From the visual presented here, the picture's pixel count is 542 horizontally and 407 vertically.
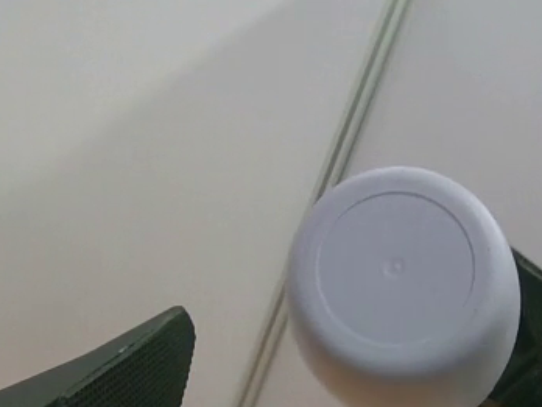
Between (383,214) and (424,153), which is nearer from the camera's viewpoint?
(383,214)

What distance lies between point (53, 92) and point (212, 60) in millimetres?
187

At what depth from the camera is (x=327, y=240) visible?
0.512 feet

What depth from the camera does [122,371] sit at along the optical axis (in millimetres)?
112

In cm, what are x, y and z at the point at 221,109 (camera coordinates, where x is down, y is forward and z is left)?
(-10.8, 73.9, 5.5)

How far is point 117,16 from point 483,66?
1.629 feet

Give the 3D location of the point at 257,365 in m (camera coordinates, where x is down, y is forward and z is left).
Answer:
(0.270, 1.010, 0.021)

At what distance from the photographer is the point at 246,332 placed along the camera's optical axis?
0.968m

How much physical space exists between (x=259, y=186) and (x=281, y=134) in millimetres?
76

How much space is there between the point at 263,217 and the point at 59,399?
790mm

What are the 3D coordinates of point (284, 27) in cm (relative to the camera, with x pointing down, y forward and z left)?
(-21.4, 76.6, -1.8)

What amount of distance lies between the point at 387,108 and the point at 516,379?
2.173 ft

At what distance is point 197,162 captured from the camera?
2.431 feet

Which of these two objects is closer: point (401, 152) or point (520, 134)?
point (520, 134)

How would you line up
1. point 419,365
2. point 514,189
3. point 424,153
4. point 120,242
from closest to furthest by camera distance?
point 419,365
point 120,242
point 514,189
point 424,153

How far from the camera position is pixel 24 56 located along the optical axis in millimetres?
541

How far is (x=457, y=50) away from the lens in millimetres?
857

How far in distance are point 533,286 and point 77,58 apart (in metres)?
0.463

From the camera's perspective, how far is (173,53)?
65.7 centimetres

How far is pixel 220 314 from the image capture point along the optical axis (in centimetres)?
89.5

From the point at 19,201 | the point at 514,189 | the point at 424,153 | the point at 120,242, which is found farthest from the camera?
the point at 424,153

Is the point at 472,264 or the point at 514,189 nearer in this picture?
the point at 472,264

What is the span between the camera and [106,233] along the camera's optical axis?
0.676 m
